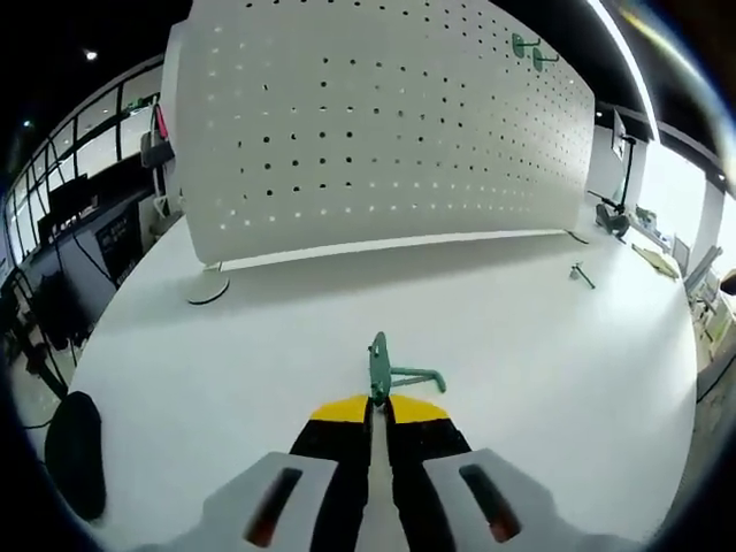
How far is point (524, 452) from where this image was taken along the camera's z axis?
0.09 meters

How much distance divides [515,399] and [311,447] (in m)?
0.13

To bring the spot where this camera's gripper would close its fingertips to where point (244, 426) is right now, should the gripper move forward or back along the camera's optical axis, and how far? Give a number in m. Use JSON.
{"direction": "back", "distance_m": 0.023}

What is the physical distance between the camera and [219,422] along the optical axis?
0.10 metres

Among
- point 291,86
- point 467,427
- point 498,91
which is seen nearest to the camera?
point 467,427

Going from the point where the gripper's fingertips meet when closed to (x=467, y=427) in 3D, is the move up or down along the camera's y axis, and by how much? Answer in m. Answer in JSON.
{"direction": "down", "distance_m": 0.029}

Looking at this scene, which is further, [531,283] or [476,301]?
[531,283]

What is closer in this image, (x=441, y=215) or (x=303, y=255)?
(x=303, y=255)

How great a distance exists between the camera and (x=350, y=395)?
0.416 feet

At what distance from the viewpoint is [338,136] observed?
0.646 ft

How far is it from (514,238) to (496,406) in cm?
31.3

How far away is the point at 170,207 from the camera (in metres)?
1.63

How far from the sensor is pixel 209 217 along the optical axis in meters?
0.19

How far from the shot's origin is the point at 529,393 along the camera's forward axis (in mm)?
123

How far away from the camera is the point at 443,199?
0.900ft

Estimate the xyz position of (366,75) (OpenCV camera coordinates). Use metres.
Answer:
(-0.007, -0.194, 0.167)

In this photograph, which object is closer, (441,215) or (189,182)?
(189,182)

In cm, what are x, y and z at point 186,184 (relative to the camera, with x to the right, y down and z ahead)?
(-17.5, -9.1, 16.5)

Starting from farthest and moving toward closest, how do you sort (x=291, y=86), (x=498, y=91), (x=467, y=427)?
(x=498, y=91), (x=291, y=86), (x=467, y=427)

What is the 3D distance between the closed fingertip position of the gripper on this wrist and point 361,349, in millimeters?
33

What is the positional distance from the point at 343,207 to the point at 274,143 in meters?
0.10

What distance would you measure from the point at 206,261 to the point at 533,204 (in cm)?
48.1

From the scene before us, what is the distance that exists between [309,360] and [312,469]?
0.330 ft

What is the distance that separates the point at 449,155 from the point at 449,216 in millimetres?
79

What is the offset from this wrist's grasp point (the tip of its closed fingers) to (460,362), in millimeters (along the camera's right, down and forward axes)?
(60, 3, 24)

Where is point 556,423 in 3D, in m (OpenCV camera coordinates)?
(0.114, 0.089, 0.100)

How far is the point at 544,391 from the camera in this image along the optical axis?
12.2cm
